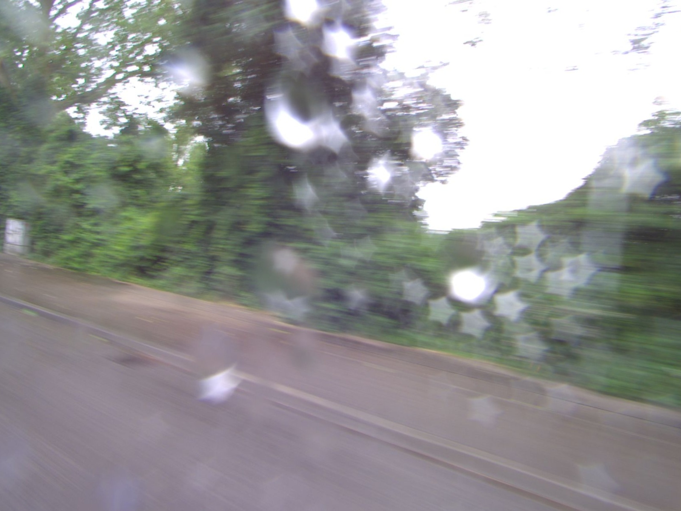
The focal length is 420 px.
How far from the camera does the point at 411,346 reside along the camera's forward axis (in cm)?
822

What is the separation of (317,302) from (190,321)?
251 centimetres

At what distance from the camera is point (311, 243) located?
10.2 meters

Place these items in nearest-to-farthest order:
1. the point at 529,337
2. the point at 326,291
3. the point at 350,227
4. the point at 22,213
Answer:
1. the point at 529,337
2. the point at 326,291
3. the point at 350,227
4. the point at 22,213

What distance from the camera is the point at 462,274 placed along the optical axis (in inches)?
322

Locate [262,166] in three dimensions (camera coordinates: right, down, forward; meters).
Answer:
(-1.97, -2.16, 10.63)

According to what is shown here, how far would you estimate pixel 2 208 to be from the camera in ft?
59.2

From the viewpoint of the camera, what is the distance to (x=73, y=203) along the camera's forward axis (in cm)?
1453

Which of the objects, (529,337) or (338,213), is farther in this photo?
(338,213)

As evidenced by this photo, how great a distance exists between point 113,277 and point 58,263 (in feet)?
11.0

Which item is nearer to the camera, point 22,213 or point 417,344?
point 417,344

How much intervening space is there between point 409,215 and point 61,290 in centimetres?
844

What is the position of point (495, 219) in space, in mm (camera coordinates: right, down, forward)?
(3221, -715, 8834)

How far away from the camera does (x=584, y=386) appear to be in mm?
6669

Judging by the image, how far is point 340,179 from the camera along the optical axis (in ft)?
33.1

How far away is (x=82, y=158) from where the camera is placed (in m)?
15.1

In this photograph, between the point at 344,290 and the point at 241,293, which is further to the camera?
the point at 241,293

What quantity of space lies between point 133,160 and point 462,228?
13335mm

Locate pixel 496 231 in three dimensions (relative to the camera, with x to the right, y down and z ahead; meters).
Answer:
(2.95, -0.43, 8.02)

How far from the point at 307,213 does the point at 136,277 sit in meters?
6.49

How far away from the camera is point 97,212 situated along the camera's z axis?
14818 millimetres

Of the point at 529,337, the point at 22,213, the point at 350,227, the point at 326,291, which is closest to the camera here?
the point at 529,337

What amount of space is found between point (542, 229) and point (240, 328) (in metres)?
5.75
